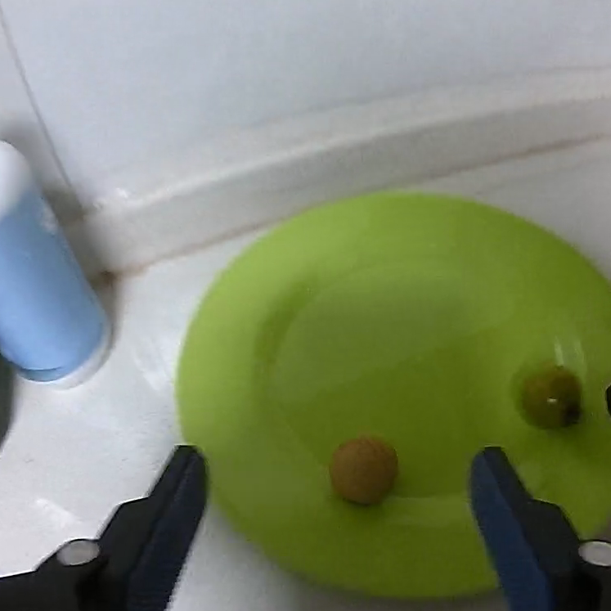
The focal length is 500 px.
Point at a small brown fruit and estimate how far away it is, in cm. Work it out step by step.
Position in the image: (363, 469)
Endpoints: (329, 471), (399, 471)
Apparent span = 399 - 329 = 70 px
Real span ≈ 2.6 cm
Distance from the camera = focal length · real span / apparent span = 500 · 2.6 / 70 = 18.6 cm
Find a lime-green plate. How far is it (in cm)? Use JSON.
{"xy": [411, 279], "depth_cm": 26.7}
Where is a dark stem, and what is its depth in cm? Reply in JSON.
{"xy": [571, 408], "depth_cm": 18.8}
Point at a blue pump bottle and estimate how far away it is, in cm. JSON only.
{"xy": [10, 262], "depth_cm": 17.6}
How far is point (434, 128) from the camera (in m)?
0.308
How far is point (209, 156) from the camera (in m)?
0.280
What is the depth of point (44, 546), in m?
0.187
